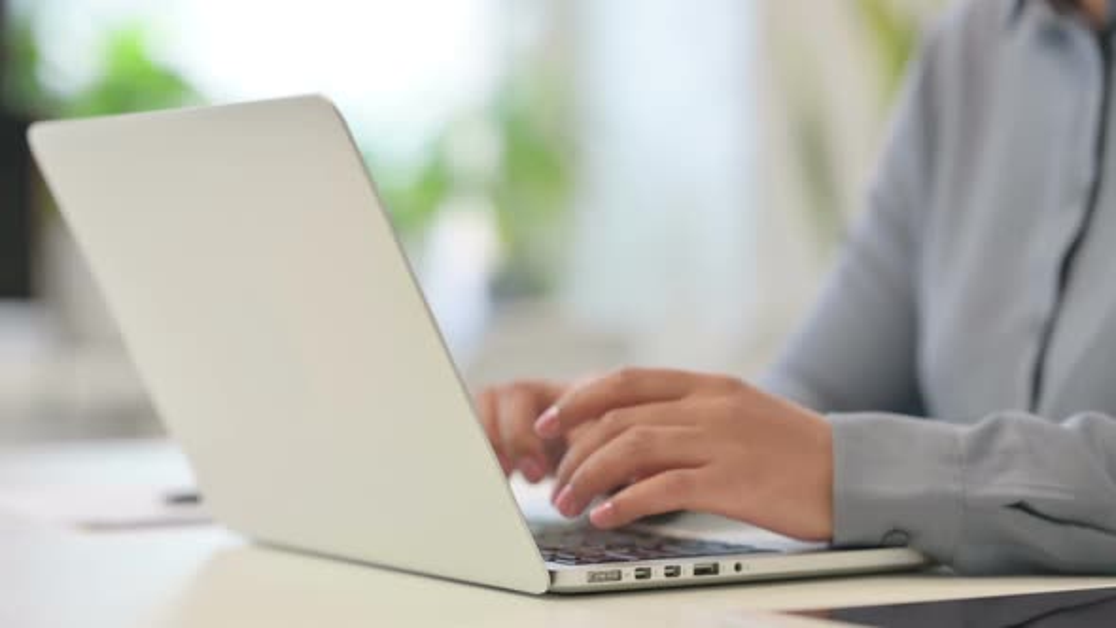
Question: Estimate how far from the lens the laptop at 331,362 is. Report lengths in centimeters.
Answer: About 101.1 centimeters.

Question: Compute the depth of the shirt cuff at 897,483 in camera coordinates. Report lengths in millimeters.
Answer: About 1047 millimeters.

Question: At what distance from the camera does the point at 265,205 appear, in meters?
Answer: About 0.991 meters.

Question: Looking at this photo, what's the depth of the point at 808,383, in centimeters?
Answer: About 148.2 centimeters.

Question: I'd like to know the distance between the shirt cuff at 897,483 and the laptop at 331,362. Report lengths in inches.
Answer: About 9.9 inches.

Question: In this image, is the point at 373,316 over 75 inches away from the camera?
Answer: No.

